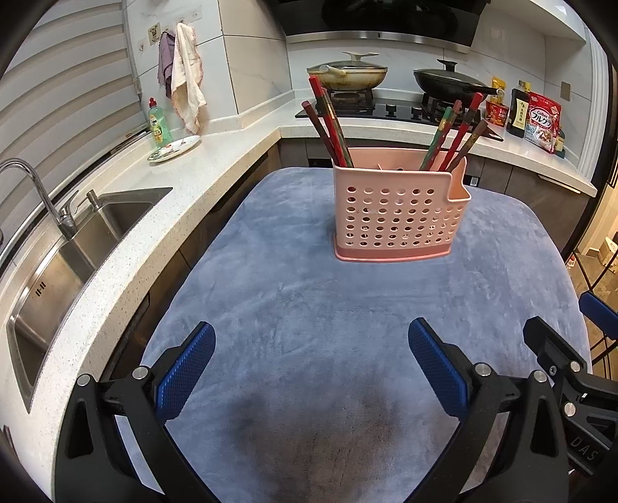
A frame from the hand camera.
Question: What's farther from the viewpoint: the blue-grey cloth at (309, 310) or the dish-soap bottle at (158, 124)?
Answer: dish-soap bottle

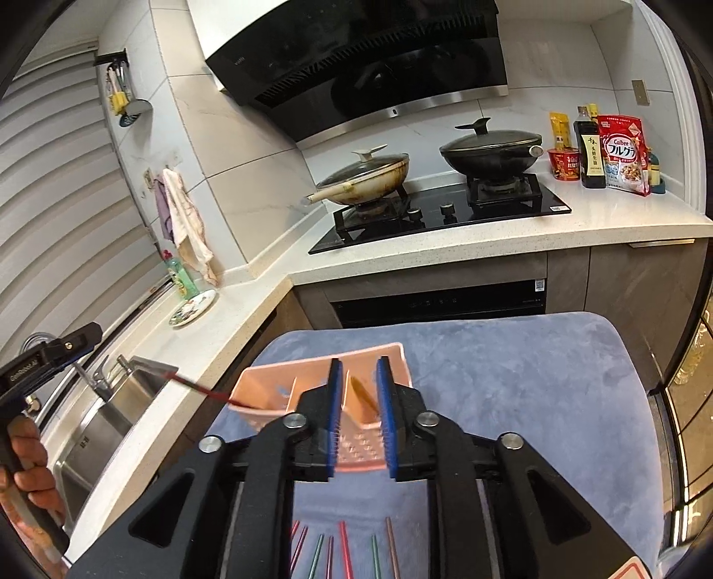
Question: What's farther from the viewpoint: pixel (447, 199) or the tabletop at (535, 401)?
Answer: pixel (447, 199)

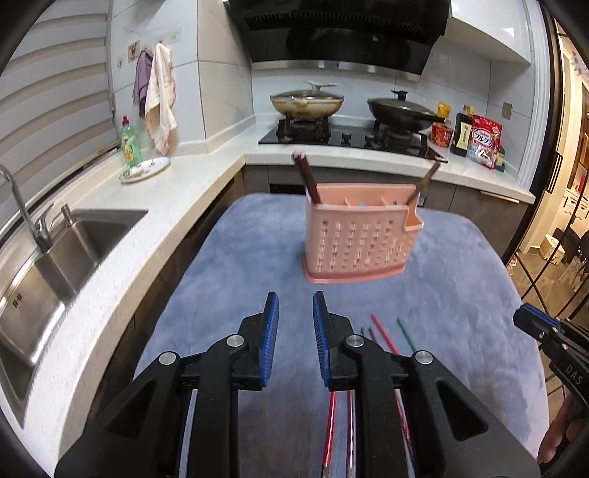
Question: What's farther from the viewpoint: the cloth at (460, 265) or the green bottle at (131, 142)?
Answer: green bottle

